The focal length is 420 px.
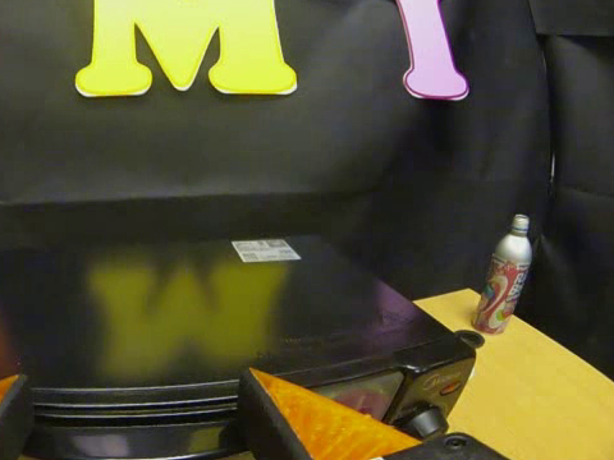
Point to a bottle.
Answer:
(505,276)

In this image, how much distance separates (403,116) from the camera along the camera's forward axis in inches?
26.56

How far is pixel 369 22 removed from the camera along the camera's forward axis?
2.050 feet

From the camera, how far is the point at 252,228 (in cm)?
57.6

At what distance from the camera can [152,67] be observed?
1.563 feet

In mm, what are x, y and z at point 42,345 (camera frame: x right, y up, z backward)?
(-112, -62, -147)

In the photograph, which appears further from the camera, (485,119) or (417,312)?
(485,119)

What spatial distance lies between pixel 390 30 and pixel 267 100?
0.987ft

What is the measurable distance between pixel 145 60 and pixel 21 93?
0.17m

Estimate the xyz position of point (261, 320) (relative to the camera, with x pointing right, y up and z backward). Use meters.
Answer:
(-0.021, -0.051, -0.200)

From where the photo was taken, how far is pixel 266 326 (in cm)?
19.4

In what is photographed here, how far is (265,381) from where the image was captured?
138 mm

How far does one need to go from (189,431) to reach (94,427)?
0.04 meters

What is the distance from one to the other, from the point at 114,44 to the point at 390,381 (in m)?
0.53

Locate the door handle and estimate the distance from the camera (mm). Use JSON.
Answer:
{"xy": [128, 447], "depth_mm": 114}

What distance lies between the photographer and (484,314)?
0.52m

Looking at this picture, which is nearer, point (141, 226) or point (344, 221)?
point (141, 226)

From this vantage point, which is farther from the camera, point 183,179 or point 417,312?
point 183,179

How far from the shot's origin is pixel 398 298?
23.7 cm

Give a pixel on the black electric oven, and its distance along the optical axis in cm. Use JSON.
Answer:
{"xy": [147, 323], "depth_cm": 18.1}

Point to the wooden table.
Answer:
(558, 406)
